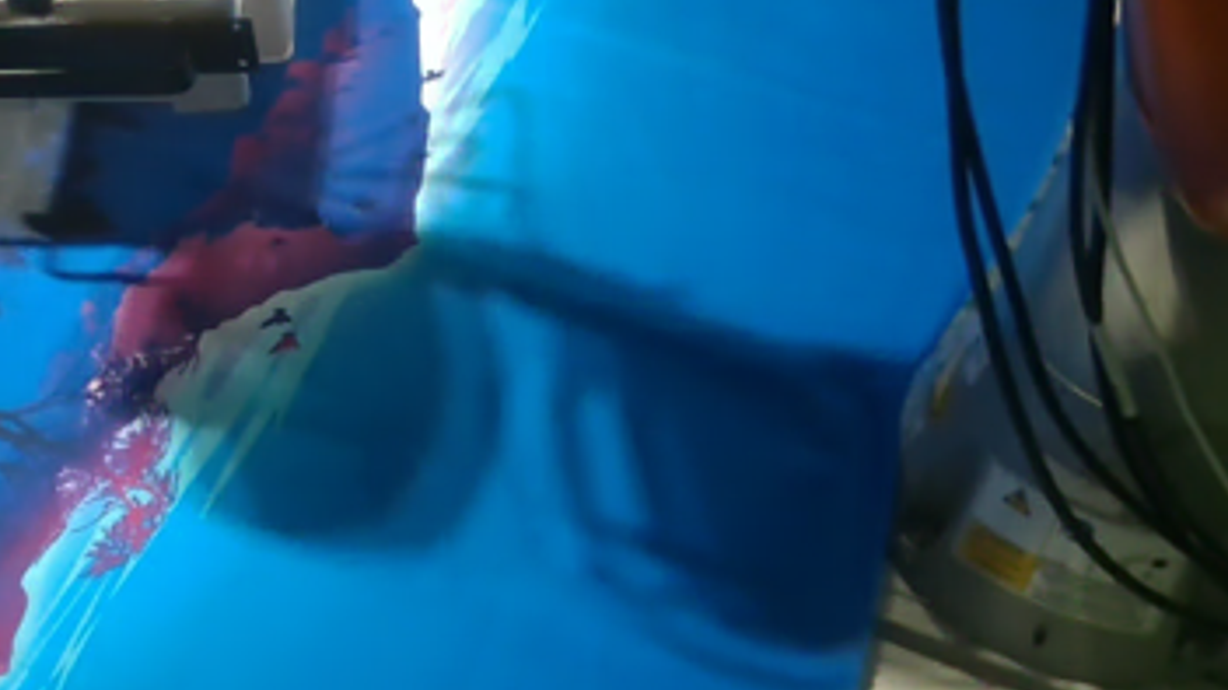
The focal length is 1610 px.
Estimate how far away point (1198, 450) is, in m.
0.65
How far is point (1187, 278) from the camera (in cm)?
65.2
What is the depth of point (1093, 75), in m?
0.69
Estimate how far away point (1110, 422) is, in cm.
66.8
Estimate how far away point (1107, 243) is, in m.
0.67
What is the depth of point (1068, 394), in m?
0.68
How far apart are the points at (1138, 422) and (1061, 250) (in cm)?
7.7
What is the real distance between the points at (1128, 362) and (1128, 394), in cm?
1.3
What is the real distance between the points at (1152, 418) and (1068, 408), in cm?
3.5
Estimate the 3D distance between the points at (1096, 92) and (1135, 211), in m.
0.06
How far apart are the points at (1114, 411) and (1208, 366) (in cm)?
4.1
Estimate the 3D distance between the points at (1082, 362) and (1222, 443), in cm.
6.0
